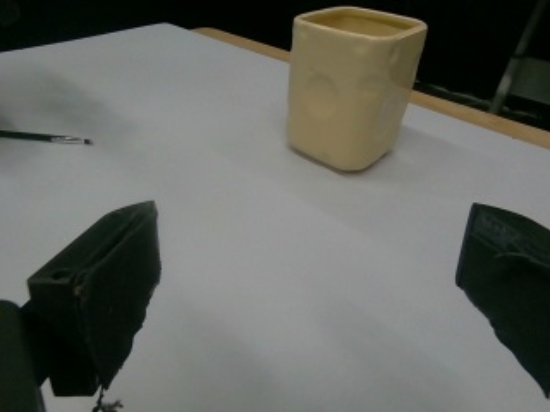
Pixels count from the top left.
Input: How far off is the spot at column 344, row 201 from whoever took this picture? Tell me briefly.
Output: The estimated depth of the spot at column 344, row 201 from the camera is 11.3in.
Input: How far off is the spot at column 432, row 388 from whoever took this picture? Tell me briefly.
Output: The estimated depth of the spot at column 432, row 388 from the camera is 7.0in.
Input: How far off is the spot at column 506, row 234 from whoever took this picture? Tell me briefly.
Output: The estimated depth of the spot at column 506, row 234 from the camera is 3.0in.
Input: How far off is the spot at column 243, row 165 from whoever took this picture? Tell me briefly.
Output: The estimated depth of the spot at column 243, row 165 from the camera is 12.6in.
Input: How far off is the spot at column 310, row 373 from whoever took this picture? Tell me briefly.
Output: The estimated depth of the spot at column 310, row 373 from the camera is 7.1in.
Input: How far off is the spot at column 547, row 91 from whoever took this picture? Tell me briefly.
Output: The estimated depth of the spot at column 547, row 91 from the camera is 58.2in.
